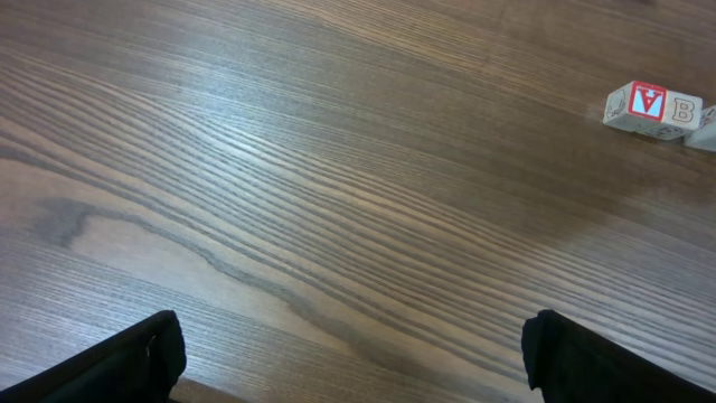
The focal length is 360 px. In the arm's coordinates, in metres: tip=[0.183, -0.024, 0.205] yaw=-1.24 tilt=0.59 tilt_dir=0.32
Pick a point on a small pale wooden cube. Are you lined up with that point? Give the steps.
Small pale wooden cube: pixel (679, 122)
Spot straight below the gripper: (355, 275)
Gap right in the picture ≈ 0.268 m
Gap up in the picture ≈ 0.130 m
Picture right, in the arm's axes = (cos(yaw), sin(yaw)) = (cos(-1.24), sin(-1.24)) = (0.325, -0.946)
Picture up, in the arm's axes = (-sin(yaw), cos(yaw)) = (0.946, 0.325)
Move = gap right × picture right + gap up × picture up = 0.268 × (0.325, -0.946) + 0.130 × (0.946, 0.325) = (0.210, -0.211) m
Goal = tip + move = (0.183, -0.024) + (0.210, -0.211) = (0.393, -0.235) m
Distance to move = √(0.210² + (-0.211)²) = 0.298 m
Lined up (within 0.02 m)? 0.298 ≥ 0.02, so no
